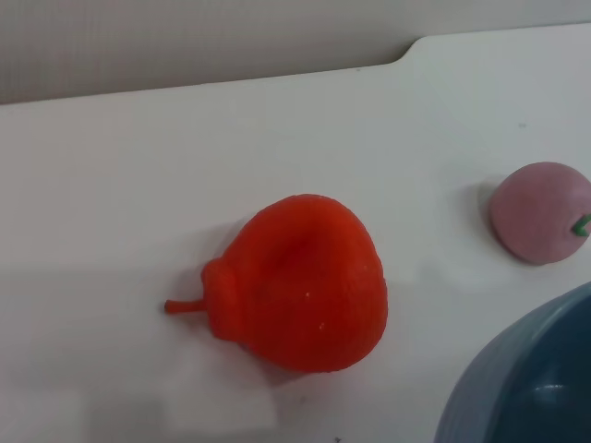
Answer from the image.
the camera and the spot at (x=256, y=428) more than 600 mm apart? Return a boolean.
False
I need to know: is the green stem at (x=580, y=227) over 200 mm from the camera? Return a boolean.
True
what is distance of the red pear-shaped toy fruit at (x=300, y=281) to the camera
About 239 mm
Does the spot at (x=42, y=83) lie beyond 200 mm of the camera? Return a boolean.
True
